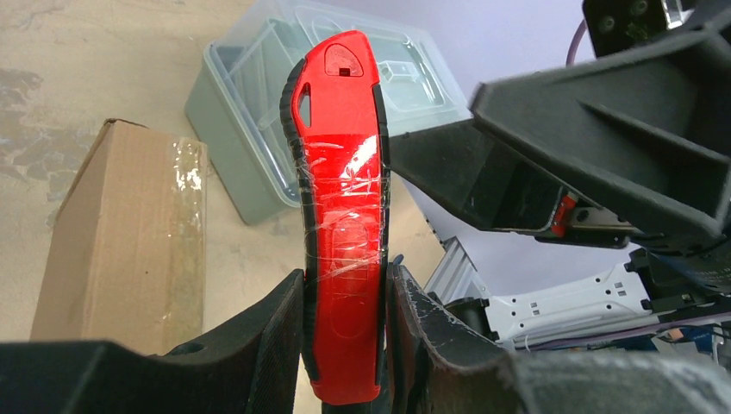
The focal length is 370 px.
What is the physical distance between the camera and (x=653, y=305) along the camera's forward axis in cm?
43.6

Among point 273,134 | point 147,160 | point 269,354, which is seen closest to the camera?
point 269,354

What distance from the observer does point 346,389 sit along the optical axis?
139mm

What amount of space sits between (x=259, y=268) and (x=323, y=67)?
1.281 ft

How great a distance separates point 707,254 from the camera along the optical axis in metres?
0.18

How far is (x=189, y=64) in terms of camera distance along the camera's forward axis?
527mm

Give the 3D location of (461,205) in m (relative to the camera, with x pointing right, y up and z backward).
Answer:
(0.049, 0.003, -0.201)

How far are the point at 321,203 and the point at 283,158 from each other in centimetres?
29.2

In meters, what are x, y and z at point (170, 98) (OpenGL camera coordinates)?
(-0.265, 0.147, -0.484)

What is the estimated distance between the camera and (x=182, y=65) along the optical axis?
51.8 cm

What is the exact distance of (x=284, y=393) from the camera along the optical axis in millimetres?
101

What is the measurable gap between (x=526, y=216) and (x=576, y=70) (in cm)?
9.3

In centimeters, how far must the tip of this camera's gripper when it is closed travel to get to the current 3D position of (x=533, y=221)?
9.8

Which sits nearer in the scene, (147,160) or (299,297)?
(299,297)

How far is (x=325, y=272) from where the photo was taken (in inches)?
5.34

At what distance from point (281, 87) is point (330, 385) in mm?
327

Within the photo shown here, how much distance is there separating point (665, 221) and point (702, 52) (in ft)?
0.19

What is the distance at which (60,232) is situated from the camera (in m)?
0.30

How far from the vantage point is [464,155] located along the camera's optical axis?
0.20 meters

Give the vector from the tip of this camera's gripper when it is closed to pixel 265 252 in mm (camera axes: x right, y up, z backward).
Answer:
(-134, -32, -347)

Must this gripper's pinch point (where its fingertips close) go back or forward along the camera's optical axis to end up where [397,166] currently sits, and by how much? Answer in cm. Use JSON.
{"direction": "forward", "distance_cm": 4.2}

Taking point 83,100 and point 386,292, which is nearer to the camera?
point 386,292

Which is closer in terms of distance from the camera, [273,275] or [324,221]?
[324,221]

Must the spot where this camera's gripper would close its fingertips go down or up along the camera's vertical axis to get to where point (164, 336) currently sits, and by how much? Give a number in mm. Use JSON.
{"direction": "down", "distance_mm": 47}

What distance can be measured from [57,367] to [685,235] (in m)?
0.15

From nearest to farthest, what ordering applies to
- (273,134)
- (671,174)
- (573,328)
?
(671,174) < (273,134) < (573,328)

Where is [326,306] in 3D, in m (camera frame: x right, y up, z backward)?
(-0.017, -0.035, -0.136)
